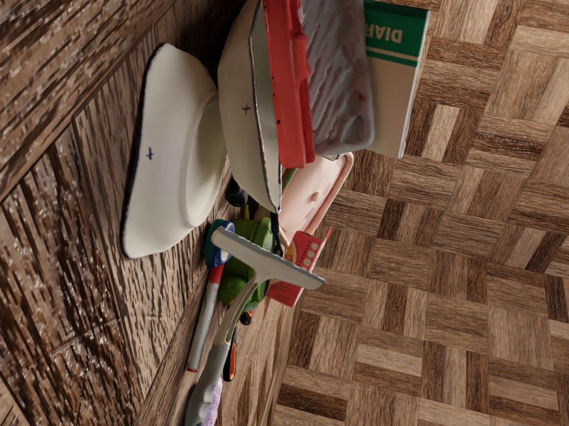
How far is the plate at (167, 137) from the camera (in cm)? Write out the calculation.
Opposite edges: (170, 43), (137, 258)
Physical size ≈ 18.0 cm
Size in pixels = √((170 - 137)² + (258 - 43)²) = 218 px
Focal length ≈ 560 px
Distance = focal length × physical size / size in pixels = 560 × 18.0 / 218 = 46.2 cm
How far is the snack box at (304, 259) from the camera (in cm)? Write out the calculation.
Opposite edges: (331, 227), (290, 307)
Physical size ≈ 13.3 cm
Size in pixels = √((331 - 290)² + (307 - 227)²) = 90 px
Distance = focal length × physical size / size in pixels = 560 × 13.3 / 90 = 82.8 cm
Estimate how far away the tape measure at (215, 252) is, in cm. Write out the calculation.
Opposite edges: (221, 219), (215, 267)
Physical size ≈ 5.7 cm
Size in pixels = √((221 - 215)² + (267 - 219)²) = 48 px
Distance = focal length × physical size / size in pixels = 560 × 5.7 / 48 = 66.5 cm
